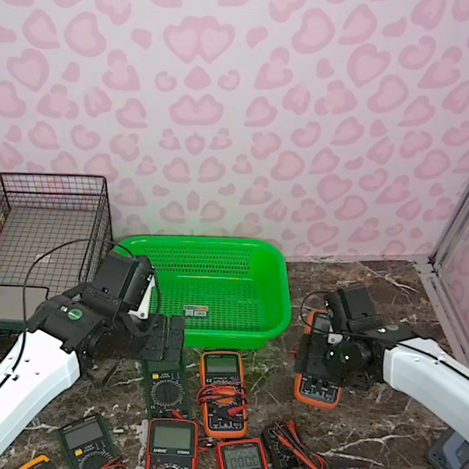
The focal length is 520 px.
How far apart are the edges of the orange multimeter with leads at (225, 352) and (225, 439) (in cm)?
17.2
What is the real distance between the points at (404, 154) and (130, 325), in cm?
74.9
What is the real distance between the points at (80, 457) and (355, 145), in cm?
80.4
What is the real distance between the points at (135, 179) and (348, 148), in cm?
44.1
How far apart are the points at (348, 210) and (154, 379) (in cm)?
58.7
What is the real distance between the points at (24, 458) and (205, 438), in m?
0.327
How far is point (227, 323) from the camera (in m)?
1.108
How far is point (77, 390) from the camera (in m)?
1.013
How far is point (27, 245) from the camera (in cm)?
111.2
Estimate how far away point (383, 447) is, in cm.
93.4
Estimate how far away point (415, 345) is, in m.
0.633
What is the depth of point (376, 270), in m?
1.220
